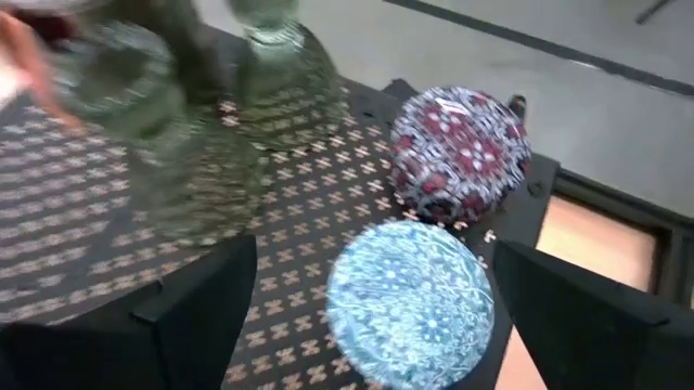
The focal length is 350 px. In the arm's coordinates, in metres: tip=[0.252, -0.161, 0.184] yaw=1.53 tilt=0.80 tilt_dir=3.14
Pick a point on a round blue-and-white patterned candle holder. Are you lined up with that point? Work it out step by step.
Round blue-and-white patterned candle holder: at (410, 303)
Where the gripper would land if it went straight down: (375, 274)
Offset right in the image ≈ 0.012 m
Offset up in the image ≈ -0.011 m
Image right, in the arm's axes = (cos(yaw), sin(yaw)) = (cos(1.53), sin(1.53)) = (0.041, 0.999)
Image up, in the arm's axes = (-sin(yaw), cos(yaw)) = (-0.999, 0.041)
Move = offset right × image right + offset up × image up = 0.012 × (0.041, 0.999) + (-0.011) × (-0.999, 0.041) = (0.011, 0.012) m
Target = tip + move = (0.252, -0.161) + (0.011, 0.012) = (0.263, -0.149) m
Length of the move = √(0.011² + 0.012²) = 0.016 m
Lined up (within 0.02 m)? 0.016 < 0.02, so yes
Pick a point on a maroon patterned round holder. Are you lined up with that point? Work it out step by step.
Maroon patterned round holder: at (461, 145)
Where the gripper would land if it went straight down: (375, 274)
Offset right in the image ≈ 0.040 m
Offset up in the image ≈ 0.057 m
Image right, in the arm's axes = (cos(yaw), sin(yaw)) = (cos(1.53), sin(1.53)) = (0.041, 0.999)
Image up, in the arm's axes = (-sin(yaw), cos(yaw)) = (-0.999, 0.041)
Move = offset right × image right + offset up × image up = 0.040 × (0.041, 0.999) + 0.057 × (-0.999, 0.041) = (-0.055, 0.042) m
Target = tip + move = (0.252, -0.161) + (-0.055, 0.042) = (0.197, -0.119) m
Length of the move = √((-0.055)² + 0.042²) = 0.069 m
Lined up (within 0.02 m)? 0.069 ≥ 0.02, so no
